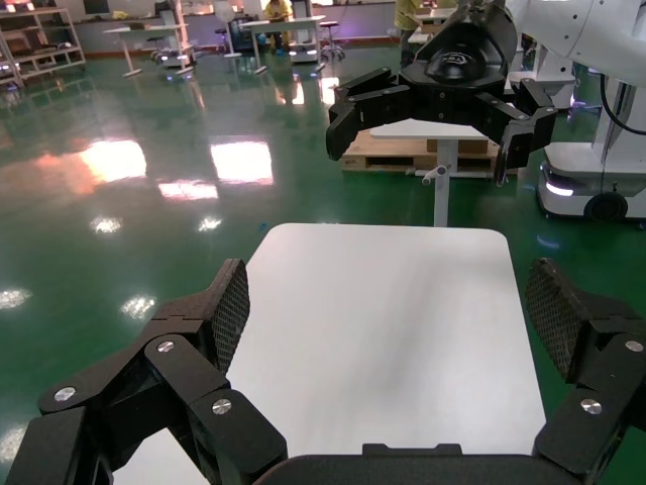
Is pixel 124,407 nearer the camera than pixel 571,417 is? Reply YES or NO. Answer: NO
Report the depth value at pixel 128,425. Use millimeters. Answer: 102 mm.
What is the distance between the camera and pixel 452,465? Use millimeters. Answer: Estimated at 70 mm.
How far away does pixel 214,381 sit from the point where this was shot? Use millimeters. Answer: 96 mm or so.
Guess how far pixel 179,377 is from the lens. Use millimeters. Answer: Its depth is about 98 mm.
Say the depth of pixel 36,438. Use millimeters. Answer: 84 mm or so.
